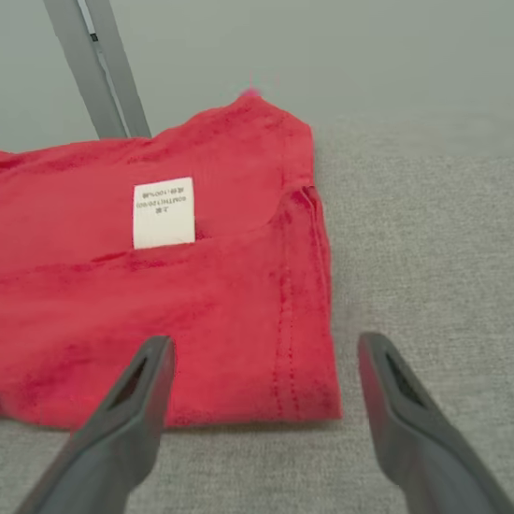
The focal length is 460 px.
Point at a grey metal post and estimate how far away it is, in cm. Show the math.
Pixel: (86, 54)
Endpoints: (68, 63), (123, 46)
Apparent span = √((123 - 68)² + (63 - 46)²) = 58 px
Real span ≈ 7.8 cm
Depth = focal length · real span / apparent span = 460 · 7.8 / 58 = 61.9 cm
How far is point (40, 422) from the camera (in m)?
0.156
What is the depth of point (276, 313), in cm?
15.3
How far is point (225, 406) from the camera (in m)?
0.142
